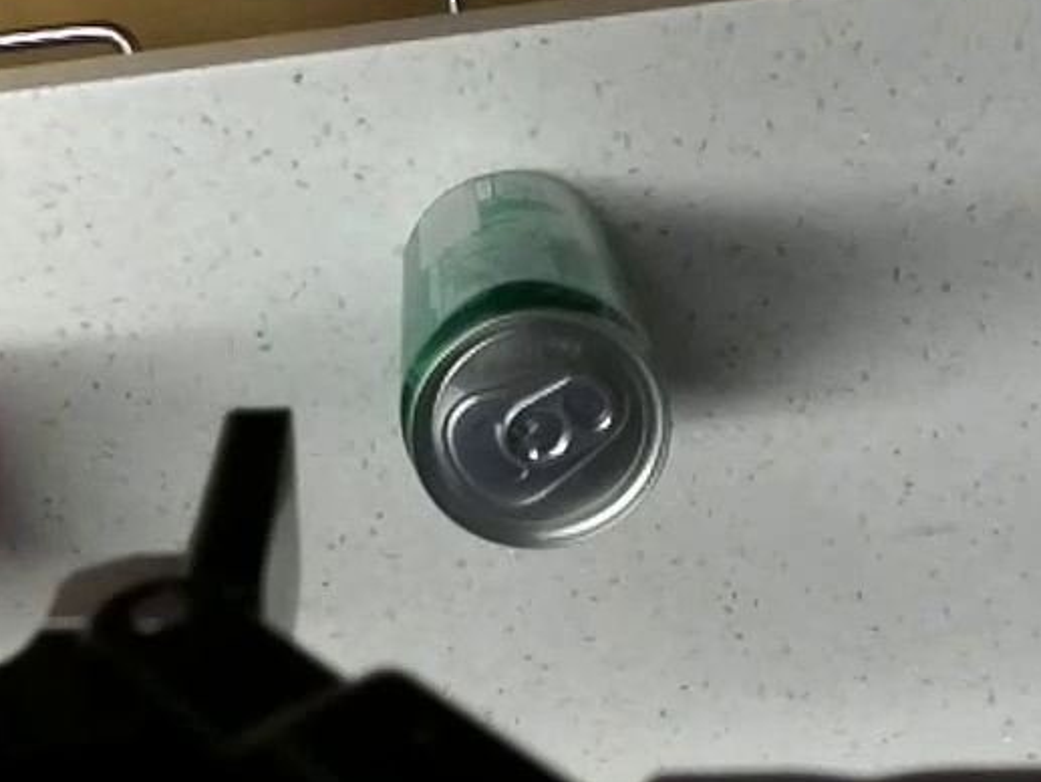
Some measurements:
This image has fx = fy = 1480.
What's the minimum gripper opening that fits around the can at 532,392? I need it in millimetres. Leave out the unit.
50
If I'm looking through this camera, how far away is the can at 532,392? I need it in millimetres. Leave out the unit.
295
